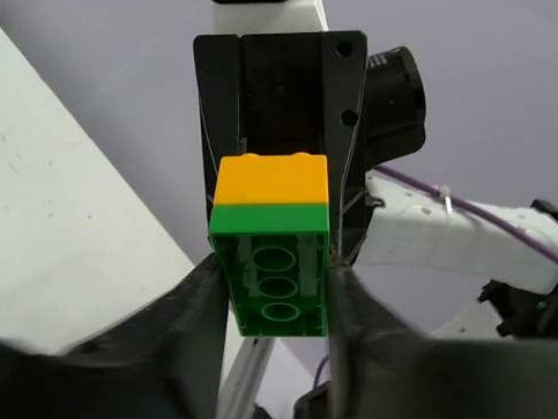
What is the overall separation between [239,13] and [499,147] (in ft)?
1.82

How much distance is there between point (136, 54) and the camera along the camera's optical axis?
0.72 metres

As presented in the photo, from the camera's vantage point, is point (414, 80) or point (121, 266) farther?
point (121, 266)

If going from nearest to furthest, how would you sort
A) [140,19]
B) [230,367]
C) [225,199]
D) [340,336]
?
[340,336], [225,199], [230,367], [140,19]

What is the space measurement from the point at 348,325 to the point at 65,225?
519 millimetres

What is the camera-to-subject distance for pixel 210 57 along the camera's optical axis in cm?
21.0

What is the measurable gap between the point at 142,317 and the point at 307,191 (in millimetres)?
57

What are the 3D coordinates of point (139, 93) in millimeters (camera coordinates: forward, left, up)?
(734, 224, 186)

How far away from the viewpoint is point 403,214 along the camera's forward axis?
13.35 inches

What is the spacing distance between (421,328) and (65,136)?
63.0 cm

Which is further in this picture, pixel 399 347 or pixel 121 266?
pixel 121 266

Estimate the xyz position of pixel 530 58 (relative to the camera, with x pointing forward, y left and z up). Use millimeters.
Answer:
(631, -359, 215)

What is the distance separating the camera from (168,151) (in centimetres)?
75.0

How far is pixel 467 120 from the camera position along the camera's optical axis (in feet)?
2.17

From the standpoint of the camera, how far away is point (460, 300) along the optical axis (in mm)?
736

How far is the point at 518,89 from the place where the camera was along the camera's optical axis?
2.104ft

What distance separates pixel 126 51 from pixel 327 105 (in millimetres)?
617

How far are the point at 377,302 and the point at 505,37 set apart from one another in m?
0.67

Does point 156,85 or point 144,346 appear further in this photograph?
point 156,85

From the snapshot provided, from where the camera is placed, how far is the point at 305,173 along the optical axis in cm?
13.3

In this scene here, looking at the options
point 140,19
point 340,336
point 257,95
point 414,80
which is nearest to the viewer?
point 340,336

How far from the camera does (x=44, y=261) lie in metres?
0.47

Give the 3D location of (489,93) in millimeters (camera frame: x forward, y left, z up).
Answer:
(650, -307, 169)
